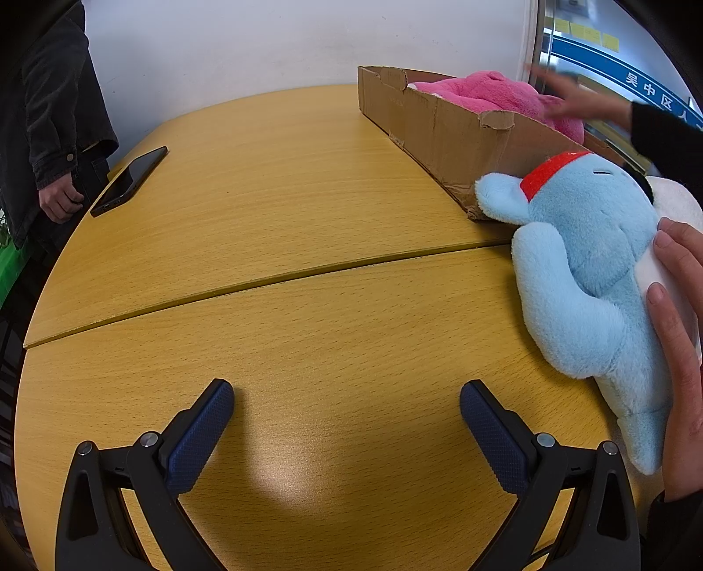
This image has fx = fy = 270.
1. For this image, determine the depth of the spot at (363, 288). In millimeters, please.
Around 145 mm.
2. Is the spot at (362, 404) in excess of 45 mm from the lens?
Yes.
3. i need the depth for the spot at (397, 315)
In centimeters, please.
Around 13.6 cm.
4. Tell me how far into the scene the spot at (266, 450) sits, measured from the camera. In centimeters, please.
Around 9.6 cm.
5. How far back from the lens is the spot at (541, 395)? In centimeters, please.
Around 10.6 cm.
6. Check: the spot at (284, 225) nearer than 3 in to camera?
No.
